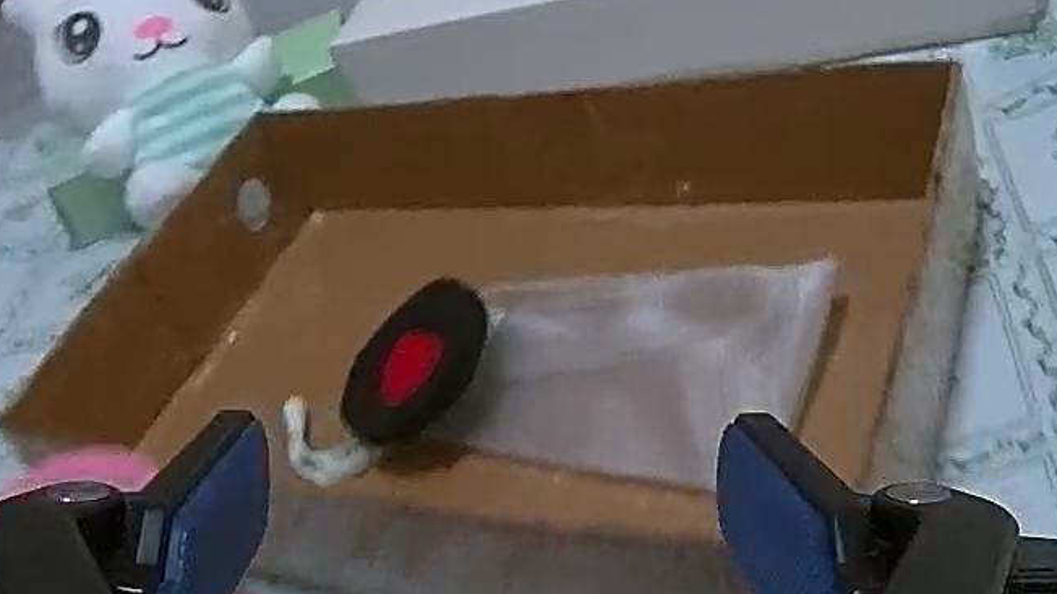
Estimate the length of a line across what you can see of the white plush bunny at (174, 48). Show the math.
Actual span ≈ 11.2 cm
Endpoints: (64, 116), (242, 7)
Span in pixels = √((242 - 64)² + (116 - 7)²) = 209 px
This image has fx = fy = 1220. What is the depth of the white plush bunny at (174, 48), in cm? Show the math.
Distance from the camera = focal length × actual span / span in pixels = 1220 × 11.2 / 209 = 65.4 cm
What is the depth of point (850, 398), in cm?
39.0
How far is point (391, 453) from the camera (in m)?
0.45
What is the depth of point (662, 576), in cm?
30.5
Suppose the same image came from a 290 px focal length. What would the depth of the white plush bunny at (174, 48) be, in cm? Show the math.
Distance from the camera = focal length × actual span / span in pixels = 290 × 11.2 / 209 = 15.5 cm
